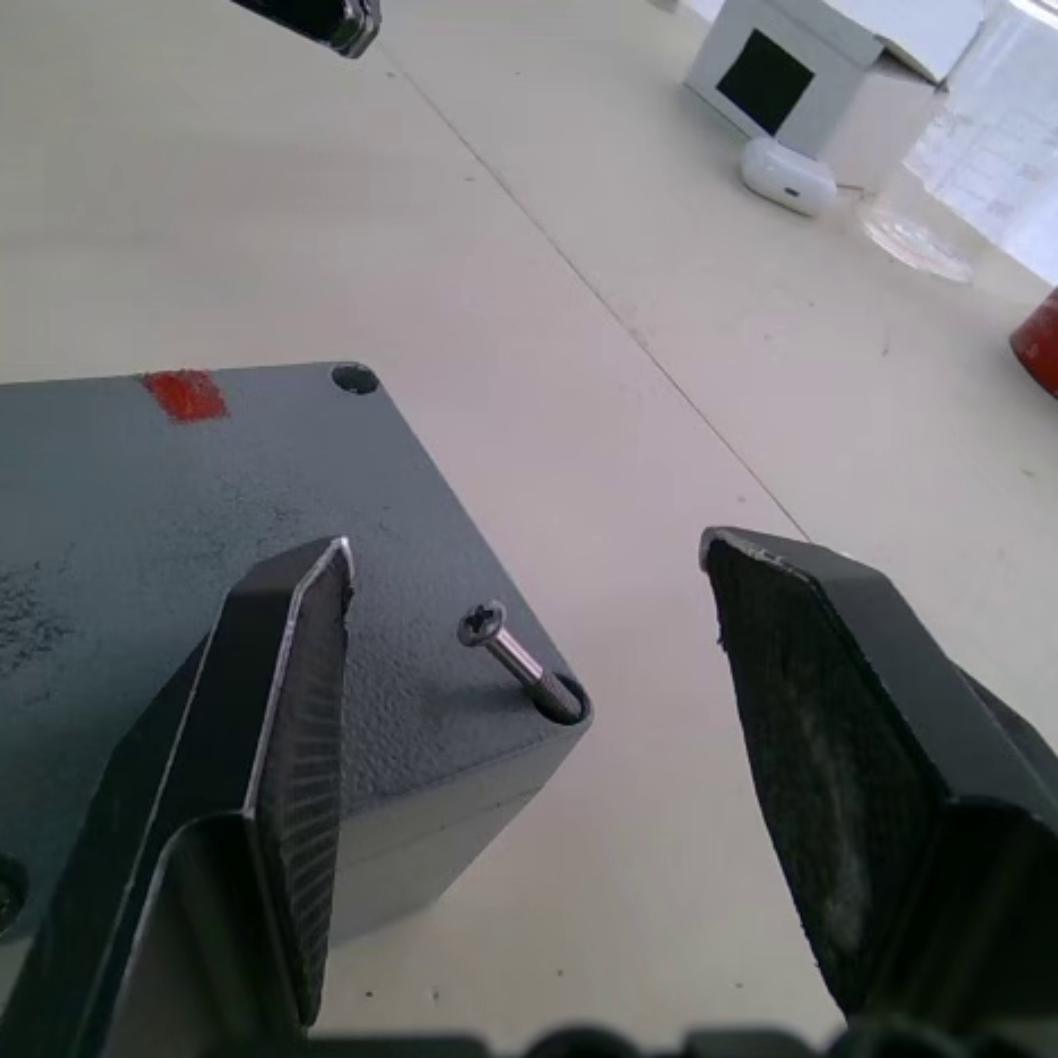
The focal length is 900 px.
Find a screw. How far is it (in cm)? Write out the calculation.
Position in the image: (557, 695)
Edge pixels: (469, 611), (577, 720)
Size in pixels = √((577 − 469)² + (720 − 611)²) = 153 px
Physical size ≈ 2.0 cm
Depth = focal length × physical size / size in pixels = 900 × 2.0 / 153 = 11.8 cm
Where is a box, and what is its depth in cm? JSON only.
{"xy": [833, 77], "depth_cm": 45.5}
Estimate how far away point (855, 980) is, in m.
0.068
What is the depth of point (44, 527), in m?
0.109
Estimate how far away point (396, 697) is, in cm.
10.8
